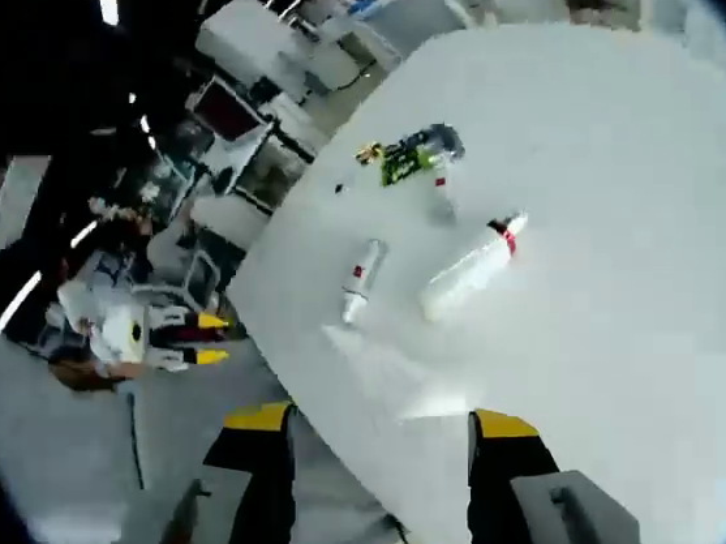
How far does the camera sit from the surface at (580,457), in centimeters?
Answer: The camera is 15.2 centimeters from the surface at (580,457).
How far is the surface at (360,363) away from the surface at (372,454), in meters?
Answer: I get 0.118 meters.
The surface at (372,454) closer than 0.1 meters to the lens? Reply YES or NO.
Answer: NO
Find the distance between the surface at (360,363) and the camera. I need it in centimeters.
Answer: 33.8 centimeters or so.
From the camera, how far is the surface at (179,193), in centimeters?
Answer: Somewhere near 128.7 centimeters.
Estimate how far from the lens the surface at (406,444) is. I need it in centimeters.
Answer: Roughly 25.7 centimeters.
